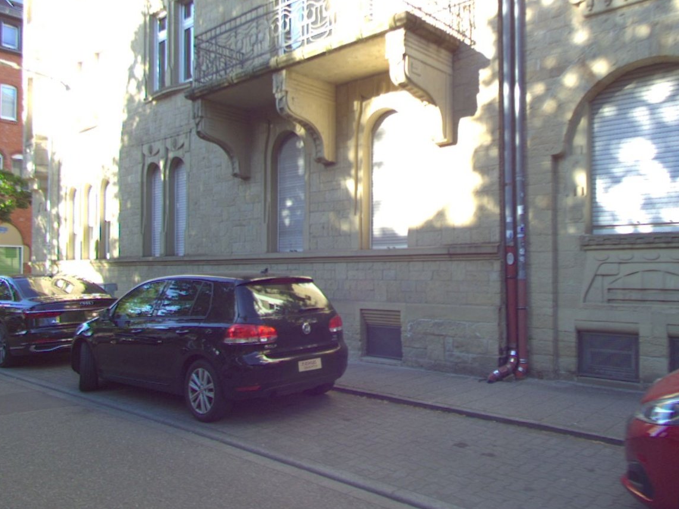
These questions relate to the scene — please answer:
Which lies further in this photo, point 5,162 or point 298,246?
point 5,162

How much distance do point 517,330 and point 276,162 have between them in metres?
5.48

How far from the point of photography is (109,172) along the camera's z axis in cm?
1581

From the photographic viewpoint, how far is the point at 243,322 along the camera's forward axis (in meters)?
5.71

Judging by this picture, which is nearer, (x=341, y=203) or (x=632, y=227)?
(x=632, y=227)

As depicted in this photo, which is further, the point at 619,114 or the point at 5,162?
the point at 5,162

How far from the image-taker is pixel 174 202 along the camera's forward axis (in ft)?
43.9

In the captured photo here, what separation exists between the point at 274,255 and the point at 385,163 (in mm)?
2670

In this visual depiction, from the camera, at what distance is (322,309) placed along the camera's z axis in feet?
21.0

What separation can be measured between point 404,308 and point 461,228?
141cm

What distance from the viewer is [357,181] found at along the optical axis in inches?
368

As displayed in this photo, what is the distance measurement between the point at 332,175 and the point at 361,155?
2.05ft

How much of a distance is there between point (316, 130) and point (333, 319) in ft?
12.7

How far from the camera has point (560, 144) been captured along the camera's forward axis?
7.31 m

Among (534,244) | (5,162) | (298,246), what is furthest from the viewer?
(5,162)

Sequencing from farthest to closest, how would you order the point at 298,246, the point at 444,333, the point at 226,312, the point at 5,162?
the point at 5,162
the point at 298,246
the point at 444,333
the point at 226,312

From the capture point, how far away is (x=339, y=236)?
375 inches

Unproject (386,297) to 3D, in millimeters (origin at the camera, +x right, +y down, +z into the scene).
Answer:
(712, 632, 8826)

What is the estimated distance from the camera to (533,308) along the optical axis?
7503mm

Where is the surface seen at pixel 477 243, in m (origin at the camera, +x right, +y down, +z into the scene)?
(1.83, -0.15, 7.76)

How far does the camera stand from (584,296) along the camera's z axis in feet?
23.4

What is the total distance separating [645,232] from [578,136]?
1.47m

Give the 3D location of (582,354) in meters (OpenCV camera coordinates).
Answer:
(3.01, 1.21, 7.22)
